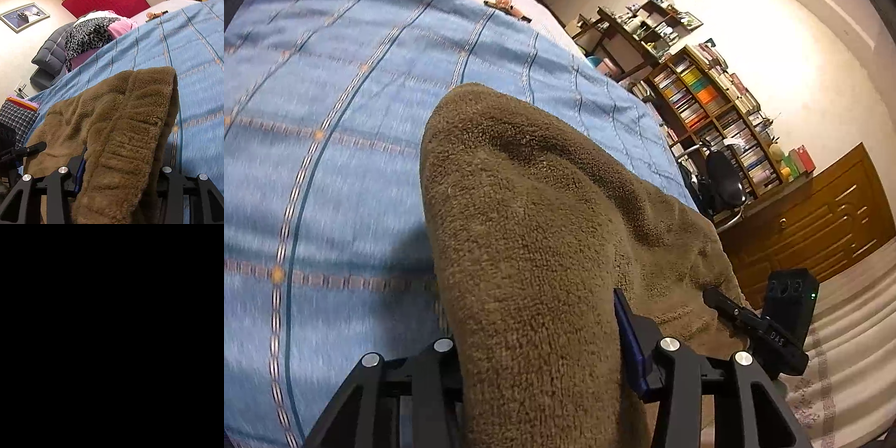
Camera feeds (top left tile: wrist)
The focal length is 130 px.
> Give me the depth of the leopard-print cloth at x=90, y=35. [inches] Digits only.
37.6
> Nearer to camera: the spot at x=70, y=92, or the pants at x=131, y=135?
pants at x=131, y=135
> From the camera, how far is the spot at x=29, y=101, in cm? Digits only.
100.4
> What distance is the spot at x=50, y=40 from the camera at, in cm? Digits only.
148.1
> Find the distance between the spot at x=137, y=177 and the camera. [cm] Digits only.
6.1
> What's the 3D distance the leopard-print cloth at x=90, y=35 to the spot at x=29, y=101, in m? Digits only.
0.828
